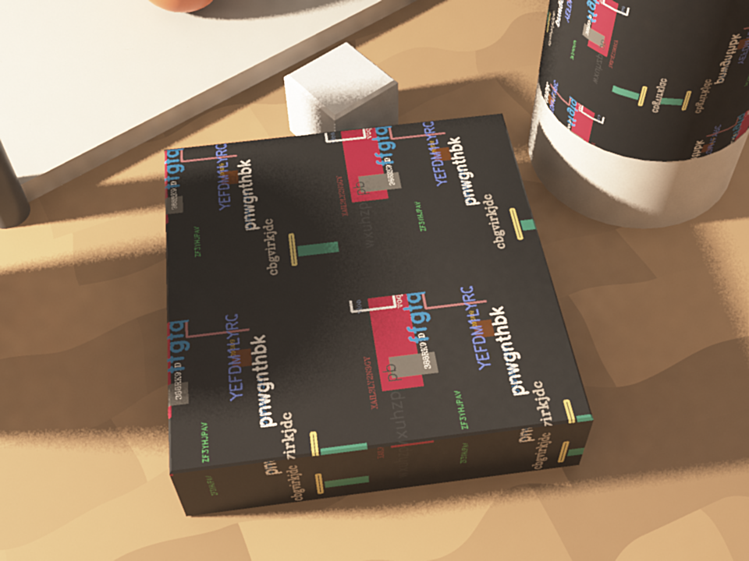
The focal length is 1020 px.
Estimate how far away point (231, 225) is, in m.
0.38
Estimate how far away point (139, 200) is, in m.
0.43
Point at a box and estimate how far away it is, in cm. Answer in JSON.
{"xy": [360, 317], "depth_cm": 35.3}
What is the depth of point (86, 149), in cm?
43.6
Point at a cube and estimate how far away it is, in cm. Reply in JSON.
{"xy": [340, 94], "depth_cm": 42.0}
